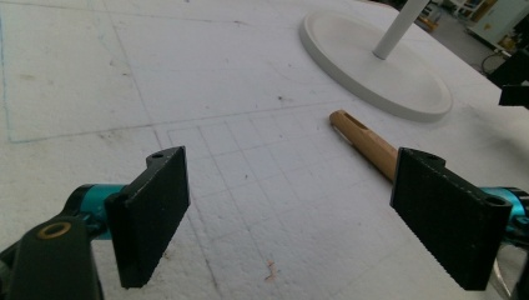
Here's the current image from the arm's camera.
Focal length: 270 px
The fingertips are 4.8 cm off the table.
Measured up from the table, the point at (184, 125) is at 0.0 cm.
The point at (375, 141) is 1.6 cm above the table.
